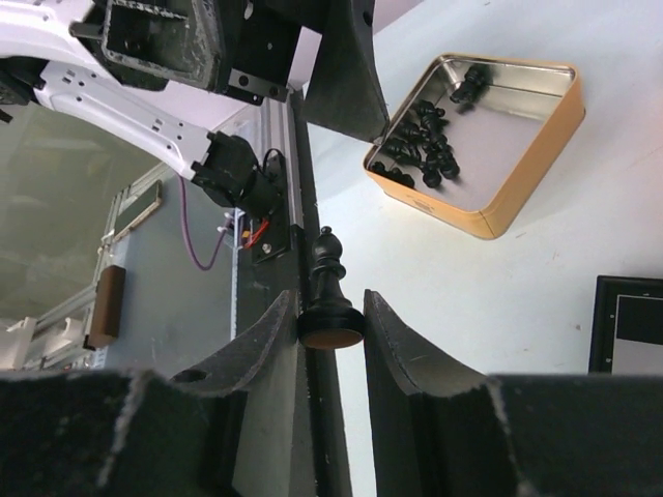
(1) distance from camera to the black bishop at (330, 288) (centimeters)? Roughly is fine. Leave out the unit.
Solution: 14
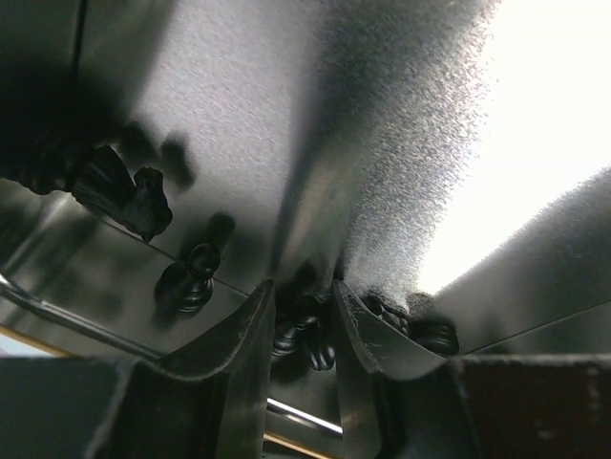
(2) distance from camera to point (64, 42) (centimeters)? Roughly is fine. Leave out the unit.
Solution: 9
